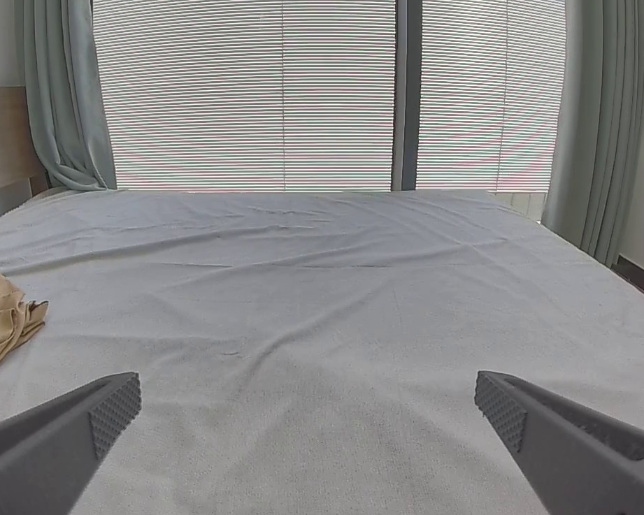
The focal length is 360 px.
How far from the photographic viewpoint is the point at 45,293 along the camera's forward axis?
0.66 meters

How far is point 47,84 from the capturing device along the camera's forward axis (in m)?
1.13

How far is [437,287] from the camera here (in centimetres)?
74.0

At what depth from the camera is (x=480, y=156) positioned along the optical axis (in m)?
1.44

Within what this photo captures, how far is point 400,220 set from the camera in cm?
112.4

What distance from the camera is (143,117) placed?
1.38 meters

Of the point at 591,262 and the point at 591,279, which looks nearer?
the point at 591,279

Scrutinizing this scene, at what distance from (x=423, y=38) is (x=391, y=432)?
1.39 meters

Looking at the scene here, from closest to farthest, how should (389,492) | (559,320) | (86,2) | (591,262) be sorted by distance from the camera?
(389,492)
(559,320)
(591,262)
(86,2)

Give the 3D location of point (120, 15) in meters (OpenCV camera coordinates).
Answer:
(-0.862, -0.999, 1.184)

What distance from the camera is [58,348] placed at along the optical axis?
525mm

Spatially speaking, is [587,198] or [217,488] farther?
[587,198]

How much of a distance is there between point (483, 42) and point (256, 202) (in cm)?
113.3

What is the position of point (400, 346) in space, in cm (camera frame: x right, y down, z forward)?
(12.4, 14.4, 57.5)

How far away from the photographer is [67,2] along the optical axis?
1.02m

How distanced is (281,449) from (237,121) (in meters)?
1.33

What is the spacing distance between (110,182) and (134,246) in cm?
78.1

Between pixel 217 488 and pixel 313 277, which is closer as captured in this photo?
pixel 217 488

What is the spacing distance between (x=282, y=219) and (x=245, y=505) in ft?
2.88

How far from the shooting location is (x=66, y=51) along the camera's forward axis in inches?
43.64

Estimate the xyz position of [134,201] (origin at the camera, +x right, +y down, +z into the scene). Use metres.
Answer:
(-0.718, -0.197, 1.275)

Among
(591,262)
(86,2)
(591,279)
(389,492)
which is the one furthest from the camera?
(86,2)

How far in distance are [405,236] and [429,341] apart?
0.46 meters
